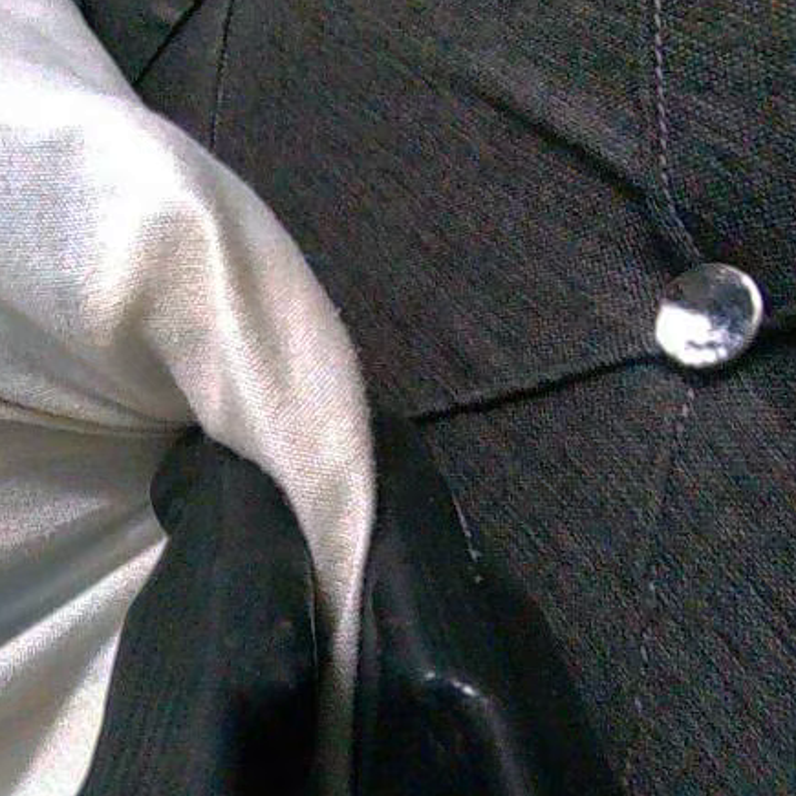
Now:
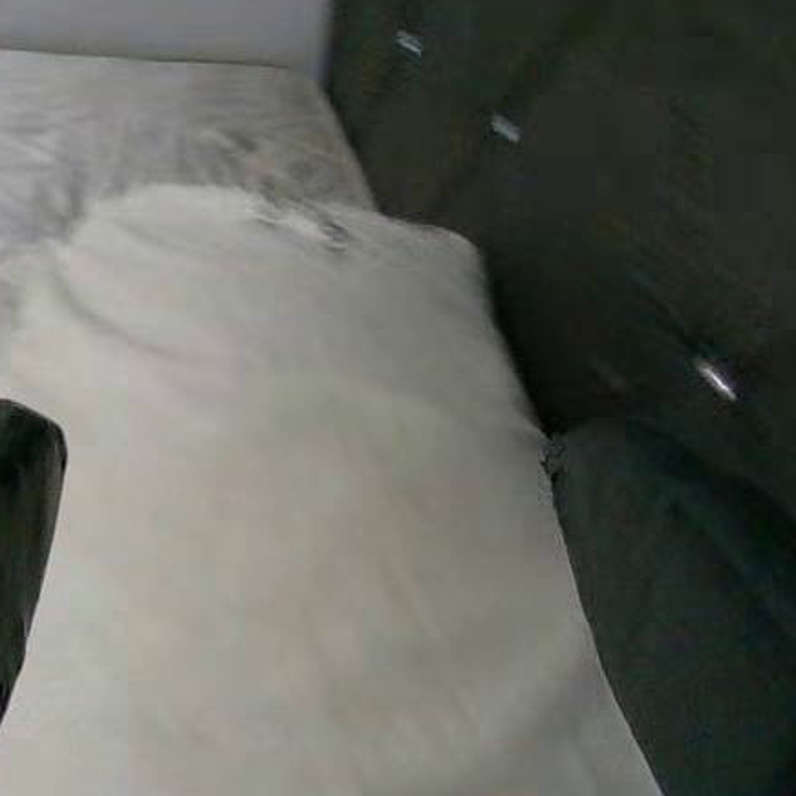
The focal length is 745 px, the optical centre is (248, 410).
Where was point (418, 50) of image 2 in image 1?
out of view
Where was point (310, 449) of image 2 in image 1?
out of view
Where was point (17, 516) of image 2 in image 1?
on the gripper
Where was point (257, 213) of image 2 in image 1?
out of view
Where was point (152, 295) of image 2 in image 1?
out of view
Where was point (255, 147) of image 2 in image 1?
out of view
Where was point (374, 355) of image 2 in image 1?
out of view
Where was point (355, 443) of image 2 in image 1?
out of view
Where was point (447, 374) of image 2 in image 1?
out of view
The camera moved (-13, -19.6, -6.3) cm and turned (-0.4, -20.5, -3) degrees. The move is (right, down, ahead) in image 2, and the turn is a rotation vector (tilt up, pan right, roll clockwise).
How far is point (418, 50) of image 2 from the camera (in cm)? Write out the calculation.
Same point in image 1: out of view, so can't triangulate
Depth by eye ≈ 74.8 cm
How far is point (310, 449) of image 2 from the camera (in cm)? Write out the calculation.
Same point in image 1: out of view, so can't triangulate
Depth by eye ≈ 31.4 cm
